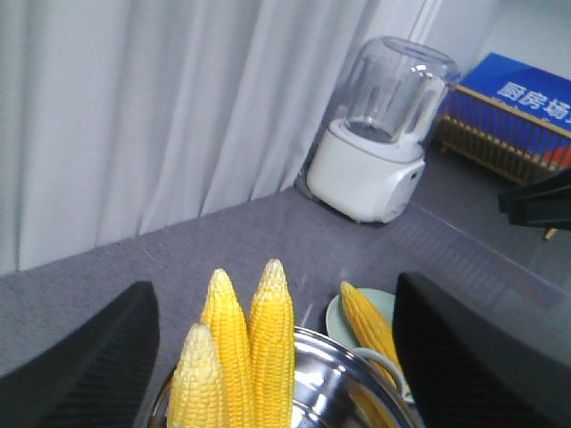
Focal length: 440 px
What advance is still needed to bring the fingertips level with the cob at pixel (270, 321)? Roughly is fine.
0.23 metres.
